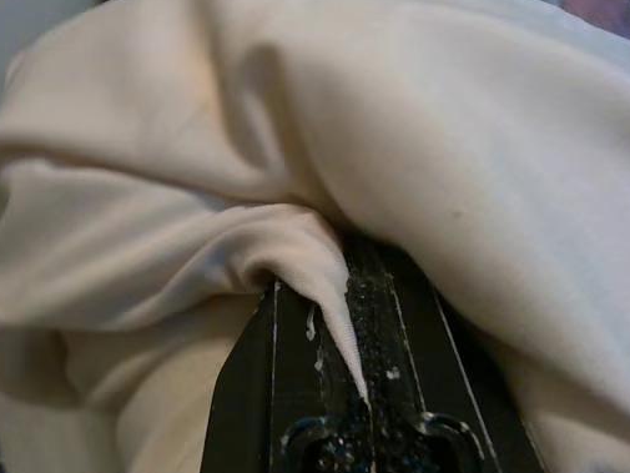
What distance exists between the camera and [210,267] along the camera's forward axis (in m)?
0.095

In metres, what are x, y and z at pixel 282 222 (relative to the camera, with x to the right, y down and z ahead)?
(-0.005, -0.002, 0.085)

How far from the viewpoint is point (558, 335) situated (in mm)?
65

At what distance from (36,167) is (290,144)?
6.7 centimetres

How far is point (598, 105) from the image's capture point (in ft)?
0.272

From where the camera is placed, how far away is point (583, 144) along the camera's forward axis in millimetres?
81

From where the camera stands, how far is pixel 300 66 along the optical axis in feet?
0.279

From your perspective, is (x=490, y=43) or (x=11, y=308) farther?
(x=11, y=308)

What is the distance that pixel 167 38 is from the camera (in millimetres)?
123

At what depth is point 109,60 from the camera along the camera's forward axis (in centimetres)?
12.8

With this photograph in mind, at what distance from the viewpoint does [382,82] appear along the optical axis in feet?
0.250

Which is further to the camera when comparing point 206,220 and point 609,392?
point 206,220

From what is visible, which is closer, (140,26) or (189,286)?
(189,286)

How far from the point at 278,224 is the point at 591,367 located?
0.048 m

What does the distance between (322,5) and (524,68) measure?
0.039m

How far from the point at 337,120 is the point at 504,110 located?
0.085 feet

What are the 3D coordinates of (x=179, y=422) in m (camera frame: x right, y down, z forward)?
(-0.028, 0.038, 0.106)

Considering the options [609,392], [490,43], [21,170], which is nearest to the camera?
[609,392]

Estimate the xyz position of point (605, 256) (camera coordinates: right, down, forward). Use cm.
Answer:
(3.9, 0.3, 7.0)

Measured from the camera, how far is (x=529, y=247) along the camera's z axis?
0.067 metres

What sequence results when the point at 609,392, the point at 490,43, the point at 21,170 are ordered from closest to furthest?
the point at 609,392, the point at 490,43, the point at 21,170

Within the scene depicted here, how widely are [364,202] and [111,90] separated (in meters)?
0.077

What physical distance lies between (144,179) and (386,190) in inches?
2.30
